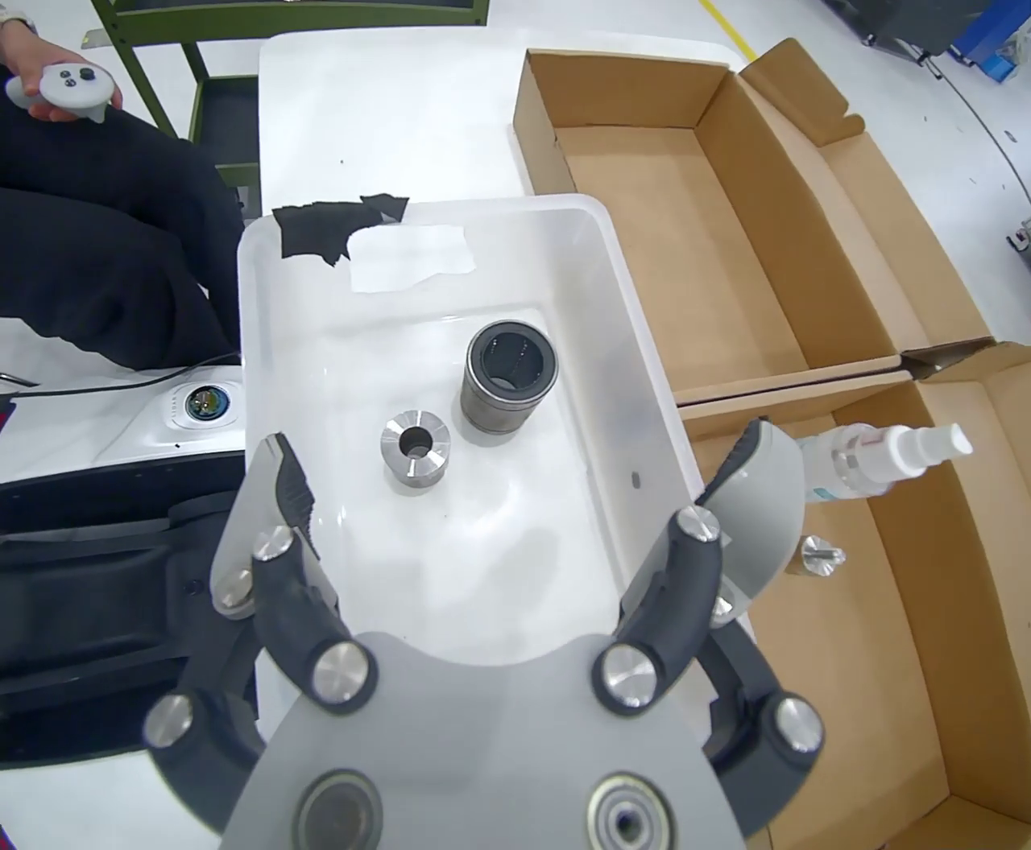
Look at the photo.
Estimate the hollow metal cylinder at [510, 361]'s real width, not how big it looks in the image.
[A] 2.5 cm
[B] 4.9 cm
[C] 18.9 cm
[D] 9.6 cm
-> B
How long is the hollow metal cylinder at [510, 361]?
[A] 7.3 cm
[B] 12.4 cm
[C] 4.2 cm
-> A
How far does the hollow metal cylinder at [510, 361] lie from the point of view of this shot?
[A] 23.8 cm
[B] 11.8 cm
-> A
